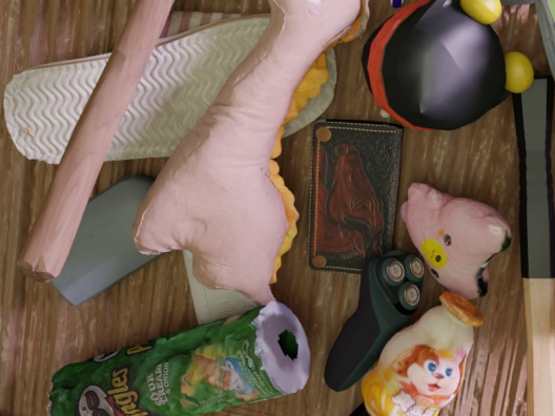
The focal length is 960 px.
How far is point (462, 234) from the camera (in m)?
0.712
